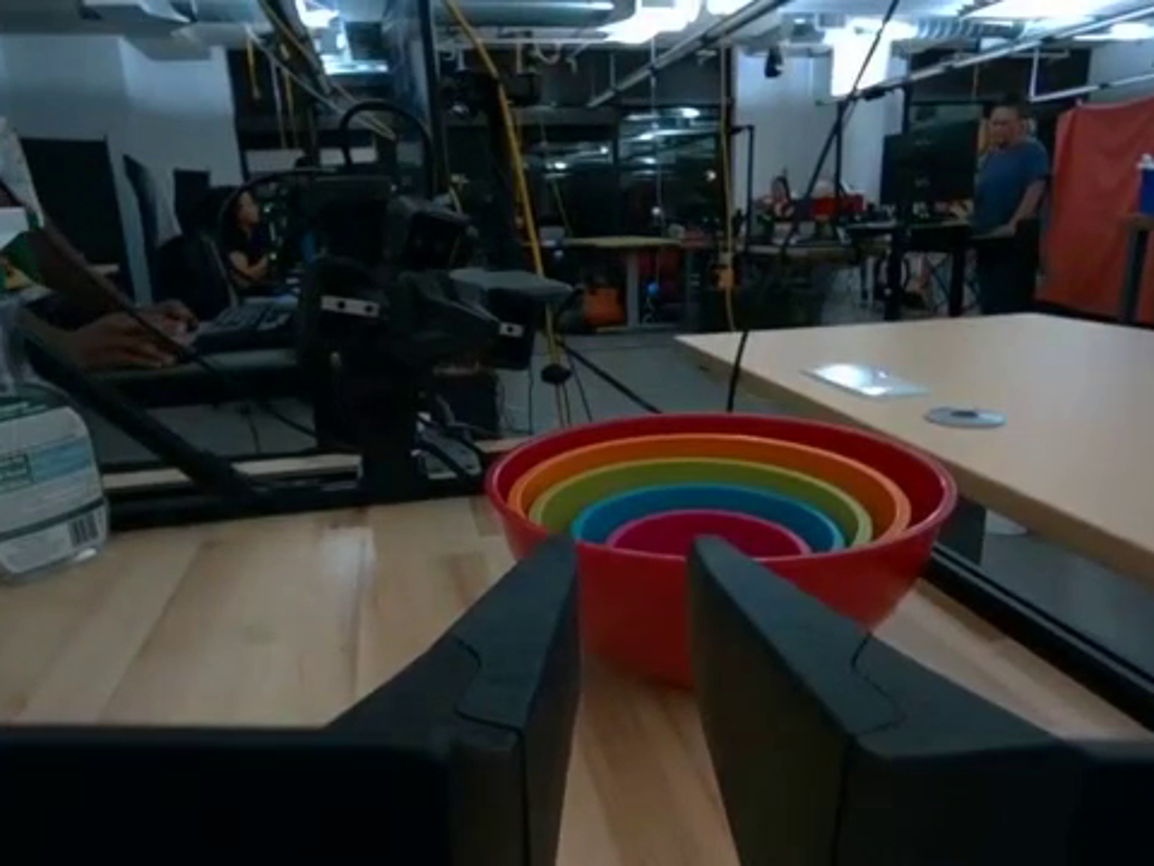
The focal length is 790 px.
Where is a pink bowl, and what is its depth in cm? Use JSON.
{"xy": [659, 532], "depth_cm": 49.1}
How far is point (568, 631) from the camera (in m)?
0.086
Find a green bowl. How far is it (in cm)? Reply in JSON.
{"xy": [619, 479], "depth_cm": 52.6}
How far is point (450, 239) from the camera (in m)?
0.613
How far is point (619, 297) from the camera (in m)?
3.984
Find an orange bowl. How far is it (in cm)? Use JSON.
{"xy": [837, 470], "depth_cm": 47.9}
